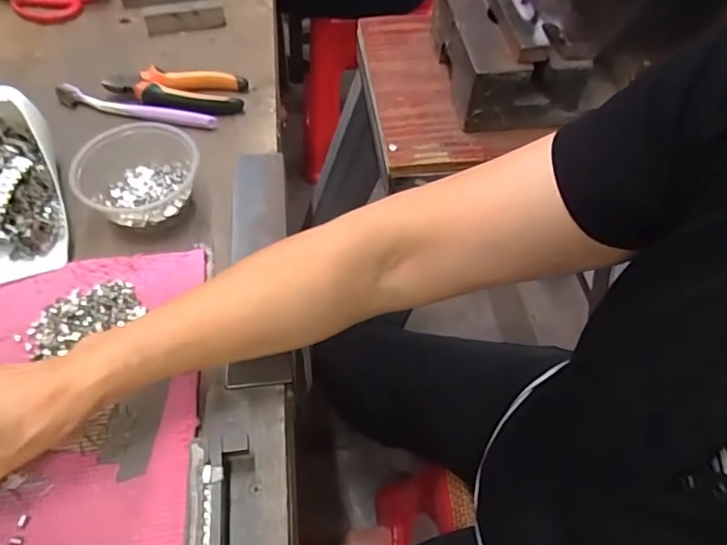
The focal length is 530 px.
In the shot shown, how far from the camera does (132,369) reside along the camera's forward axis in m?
0.324

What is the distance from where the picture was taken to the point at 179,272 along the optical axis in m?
0.446

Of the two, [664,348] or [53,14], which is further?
[53,14]

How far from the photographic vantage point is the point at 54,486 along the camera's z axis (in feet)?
1.128

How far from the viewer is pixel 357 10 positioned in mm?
1164

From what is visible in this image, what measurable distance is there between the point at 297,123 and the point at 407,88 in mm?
1090

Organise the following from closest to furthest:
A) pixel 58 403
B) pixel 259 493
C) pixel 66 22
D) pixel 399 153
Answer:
1. pixel 58 403
2. pixel 259 493
3. pixel 399 153
4. pixel 66 22

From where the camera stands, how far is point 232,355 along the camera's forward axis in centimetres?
35.4

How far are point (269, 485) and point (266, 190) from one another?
0.886ft

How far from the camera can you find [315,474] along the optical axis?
1069 mm

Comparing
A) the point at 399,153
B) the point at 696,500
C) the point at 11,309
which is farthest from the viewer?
the point at 399,153

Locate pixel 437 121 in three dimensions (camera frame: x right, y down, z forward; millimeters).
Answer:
(85, -177, 631)

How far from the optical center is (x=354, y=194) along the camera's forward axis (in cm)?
100.9

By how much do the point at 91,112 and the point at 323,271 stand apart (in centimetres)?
39.5

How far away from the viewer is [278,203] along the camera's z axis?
51.2cm

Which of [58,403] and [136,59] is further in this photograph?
[136,59]

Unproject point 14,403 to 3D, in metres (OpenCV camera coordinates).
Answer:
(-0.202, 0.076, 0.302)

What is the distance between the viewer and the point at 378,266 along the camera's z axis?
1.166 ft

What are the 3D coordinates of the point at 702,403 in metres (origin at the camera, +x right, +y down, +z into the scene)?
(0.145, 0.057, 0.234)

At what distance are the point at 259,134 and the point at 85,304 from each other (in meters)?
0.249

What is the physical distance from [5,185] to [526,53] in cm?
51.2

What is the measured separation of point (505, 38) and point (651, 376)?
455mm

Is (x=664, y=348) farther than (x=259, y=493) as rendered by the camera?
No
